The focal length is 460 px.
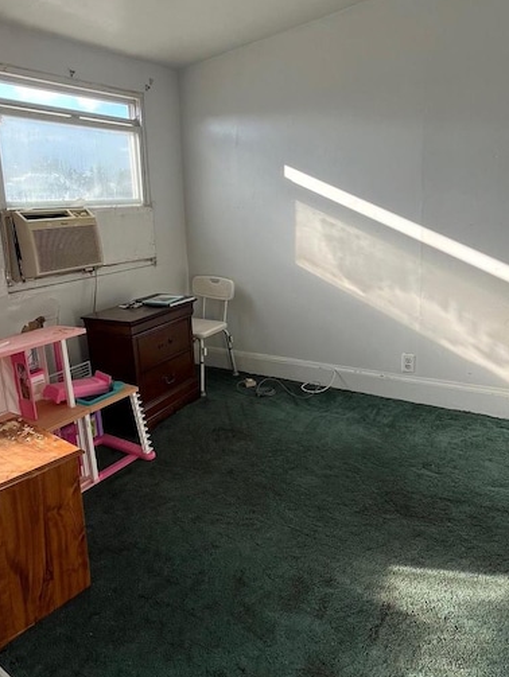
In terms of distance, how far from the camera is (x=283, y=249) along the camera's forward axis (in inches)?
137

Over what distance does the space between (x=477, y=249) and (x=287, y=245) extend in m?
1.22

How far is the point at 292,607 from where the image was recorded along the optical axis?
66.4 inches

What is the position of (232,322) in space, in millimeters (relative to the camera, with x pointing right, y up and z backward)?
(-209, 153, -3888)

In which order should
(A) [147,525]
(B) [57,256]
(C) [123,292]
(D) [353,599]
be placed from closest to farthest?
(D) [353,599] < (A) [147,525] < (B) [57,256] < (C) [123,292]

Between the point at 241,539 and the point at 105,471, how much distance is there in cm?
88

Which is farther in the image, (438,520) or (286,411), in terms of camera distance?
(286,411)

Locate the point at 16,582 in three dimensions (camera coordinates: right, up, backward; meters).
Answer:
(-0.79, -0.80, -1.50)

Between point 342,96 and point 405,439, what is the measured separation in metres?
2.18

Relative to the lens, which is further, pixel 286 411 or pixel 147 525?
pixel 286 411

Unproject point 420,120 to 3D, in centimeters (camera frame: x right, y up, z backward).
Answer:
(98, 132, -284)

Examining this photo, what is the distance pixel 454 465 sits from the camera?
101 inches

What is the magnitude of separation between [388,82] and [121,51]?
182 centimetres

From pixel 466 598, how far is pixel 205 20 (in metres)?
3.19

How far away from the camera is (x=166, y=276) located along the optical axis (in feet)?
12.4

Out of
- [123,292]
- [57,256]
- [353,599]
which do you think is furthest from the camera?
[123,292]

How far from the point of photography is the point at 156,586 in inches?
68.7

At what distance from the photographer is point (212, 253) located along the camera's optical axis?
12.6 ft

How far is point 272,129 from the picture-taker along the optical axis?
331 cm

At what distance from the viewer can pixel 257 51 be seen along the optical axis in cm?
324

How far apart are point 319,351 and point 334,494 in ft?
4.57

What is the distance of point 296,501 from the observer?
7.38 feet

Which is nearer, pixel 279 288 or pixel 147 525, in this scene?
pixel 147 525
